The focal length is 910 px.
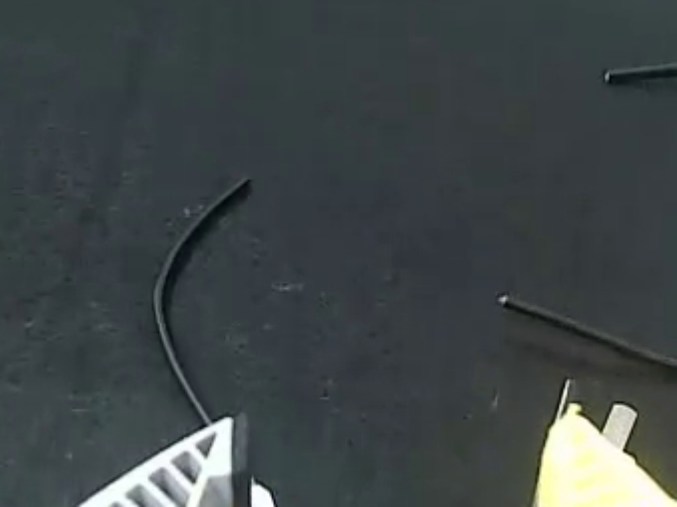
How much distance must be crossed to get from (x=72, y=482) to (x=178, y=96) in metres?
0.144

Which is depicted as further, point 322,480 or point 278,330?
point 278,330

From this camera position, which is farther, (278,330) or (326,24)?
(326,24)

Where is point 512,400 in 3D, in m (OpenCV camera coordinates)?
(0.048, 0.041, 0.255)

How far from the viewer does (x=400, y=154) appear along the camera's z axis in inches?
12.16

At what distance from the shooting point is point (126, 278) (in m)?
0.266

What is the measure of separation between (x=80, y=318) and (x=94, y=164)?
60 mm

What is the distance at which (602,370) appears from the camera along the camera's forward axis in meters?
0.264

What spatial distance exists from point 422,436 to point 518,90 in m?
0.146

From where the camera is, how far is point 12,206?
27.8 centimetres

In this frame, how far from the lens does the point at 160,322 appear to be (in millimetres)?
253

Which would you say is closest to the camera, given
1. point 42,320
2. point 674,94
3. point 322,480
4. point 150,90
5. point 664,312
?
point 322,480

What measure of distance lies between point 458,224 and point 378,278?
0.035 metres

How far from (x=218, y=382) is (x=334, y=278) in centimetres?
5.0

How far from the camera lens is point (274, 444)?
23.8 cm

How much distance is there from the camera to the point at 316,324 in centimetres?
26.3

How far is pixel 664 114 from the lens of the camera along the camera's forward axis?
334 mm

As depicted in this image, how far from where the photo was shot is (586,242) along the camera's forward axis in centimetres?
29.3

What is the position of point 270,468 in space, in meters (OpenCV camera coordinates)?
(-0.018, 0.056, 0.234)

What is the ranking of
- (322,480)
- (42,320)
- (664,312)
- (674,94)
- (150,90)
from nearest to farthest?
(322,480) < (42,320) < (664,312) < (150,90) < (674,94)

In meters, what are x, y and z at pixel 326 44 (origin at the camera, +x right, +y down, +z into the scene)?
(-0.005, -0.077, 0.340)

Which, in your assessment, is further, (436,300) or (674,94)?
(674,94)

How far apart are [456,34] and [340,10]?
1.78 inches
